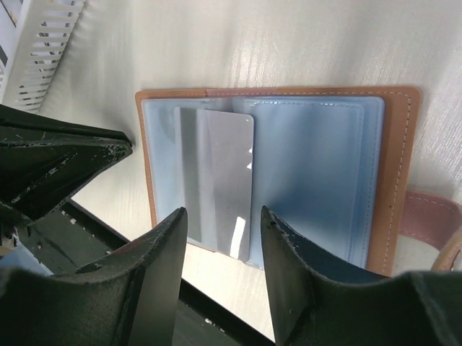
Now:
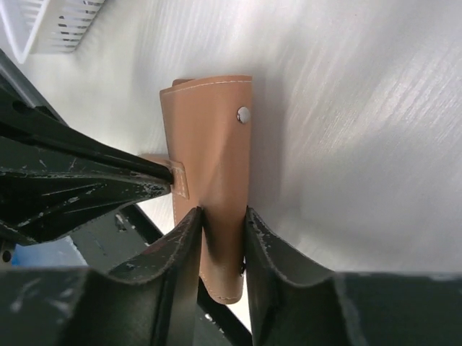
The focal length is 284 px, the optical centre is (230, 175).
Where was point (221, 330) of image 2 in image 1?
[221, 330]
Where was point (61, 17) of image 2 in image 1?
[22, 87]
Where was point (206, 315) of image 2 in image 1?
[206, 320]
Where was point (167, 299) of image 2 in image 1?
on the gripper
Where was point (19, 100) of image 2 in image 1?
moved
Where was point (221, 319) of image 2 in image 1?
[220, 319]
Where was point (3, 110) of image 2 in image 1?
moved
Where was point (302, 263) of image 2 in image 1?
on the gripper
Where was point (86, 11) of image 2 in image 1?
[42, 77]
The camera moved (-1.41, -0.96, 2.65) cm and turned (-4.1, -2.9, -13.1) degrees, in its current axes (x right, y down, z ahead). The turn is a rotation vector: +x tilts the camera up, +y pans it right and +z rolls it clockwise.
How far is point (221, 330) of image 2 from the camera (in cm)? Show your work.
Match in image 1: (221, 330)
Lens distortion: small
Corrected for the turn = (221, 330) rotated by (4.1, 2.9, 13.1) degrees = (204, 300)
Shift in y = 300 - 330 = -30 px
Pixels from centre = 300 - 175 = 125 px
Depth = (focal length * move down - pixels from centre * move ahead) / shift = (284 * (-0.96) - 125 * 2.65) / (-30) = (-272.64 - 331.25) / (-30) = -603.89 / (-30) = 20.1 cm
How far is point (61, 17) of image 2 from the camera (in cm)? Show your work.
Match in image 1: (22, 87)
Lens distortion: small
Corrected for the turn = (22, 87) rotated by (4.1, 2.9, 13.1) degrees = (65, 24)
Shift in y = 24 - 17 = 7 px, too small to triangulate
Depth ~ 19.6 cm
